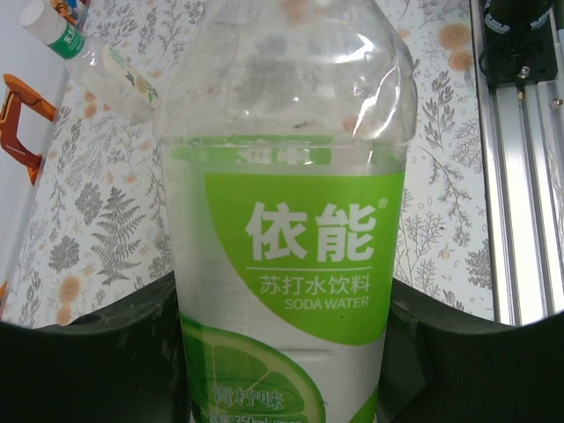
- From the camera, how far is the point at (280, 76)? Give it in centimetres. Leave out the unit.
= 6.8
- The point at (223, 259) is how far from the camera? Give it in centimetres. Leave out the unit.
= 7.1
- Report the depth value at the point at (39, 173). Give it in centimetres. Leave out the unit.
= 63.7
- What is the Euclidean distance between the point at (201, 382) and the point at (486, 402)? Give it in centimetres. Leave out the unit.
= 6.0
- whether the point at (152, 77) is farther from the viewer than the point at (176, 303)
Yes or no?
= Yes.
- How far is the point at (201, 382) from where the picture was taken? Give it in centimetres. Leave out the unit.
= 8.3
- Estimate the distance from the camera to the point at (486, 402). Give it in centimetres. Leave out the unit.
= 5.1
